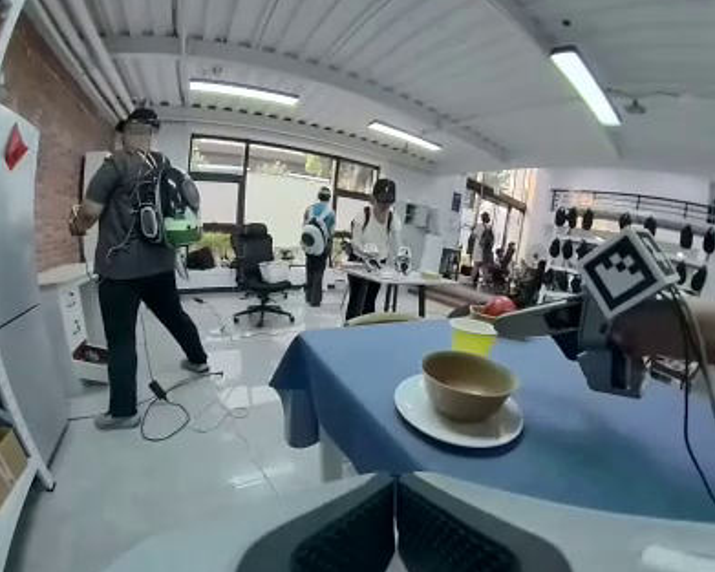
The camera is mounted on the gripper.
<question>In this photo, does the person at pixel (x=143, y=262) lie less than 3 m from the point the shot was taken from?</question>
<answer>yes</answer>
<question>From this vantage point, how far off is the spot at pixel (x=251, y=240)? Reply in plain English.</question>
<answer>About 3.33 m.</answer>
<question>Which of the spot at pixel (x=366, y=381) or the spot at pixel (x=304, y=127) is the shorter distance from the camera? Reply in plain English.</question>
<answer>That's the spot at pixel (x=366, y=381).</answer>
